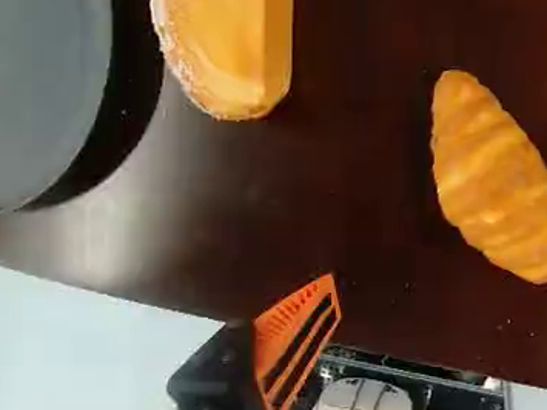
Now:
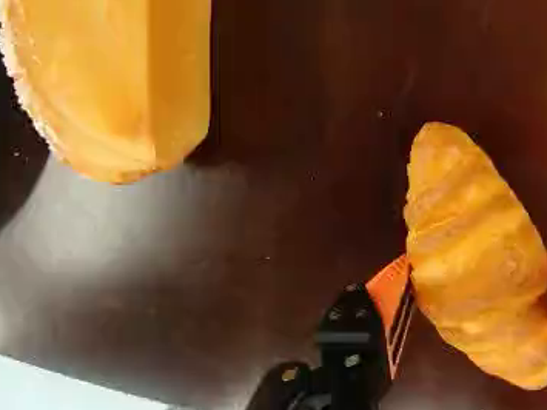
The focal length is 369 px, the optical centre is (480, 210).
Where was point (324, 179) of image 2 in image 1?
[379, 125]
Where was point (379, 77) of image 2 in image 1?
[424, 42]
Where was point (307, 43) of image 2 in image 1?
[368, 17]
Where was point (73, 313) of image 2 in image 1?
[162, 248]
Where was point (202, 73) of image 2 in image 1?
[289, 39]
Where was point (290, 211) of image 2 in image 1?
[351, 152]
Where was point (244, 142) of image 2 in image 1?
[316, 97]
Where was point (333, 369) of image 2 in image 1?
on the gripper
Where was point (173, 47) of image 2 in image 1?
[275, 14]
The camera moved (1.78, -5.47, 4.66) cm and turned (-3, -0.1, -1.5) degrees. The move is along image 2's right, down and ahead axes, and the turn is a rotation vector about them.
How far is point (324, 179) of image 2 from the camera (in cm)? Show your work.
In image 1: (379, 125)
Lens distortion: small
With the camera's turn undone = (379, 125) rotated by (3, 0.1, 1.5) degrees = (381, 102)
Shift in y = 102 - 179 = -77 px
Pixels from centre = 102 - 210 = -108 px
Depth = (focal length · move down - pixels from centre · move ahead) / shift = (369 · (-5.47) - (-108) · 4.66) / (-77) = (-2018.43 - (-503.28)) / (-77) = -1515.15 / (-77) = 19.7 cm
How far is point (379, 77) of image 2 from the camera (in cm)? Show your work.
In image 1: (424, 42)
Lens distortion: small
With the camera's turn undone = (424, 42) rotated by (3, 0.1, 1.5) degrees = (428, 17)
Shift in y = 17 - 77 = -60 px
Pixels from centre = 17 - 210 = -193 px
Depth = (focal length · move down - pixels from centre · move ahead) / shift = (369 · (-5.47) - (-193) · 4.66) / (-60) = (-2018.43 - (-899.38)) / (-60) = -1119.05 / (-60) = 18.7 cm
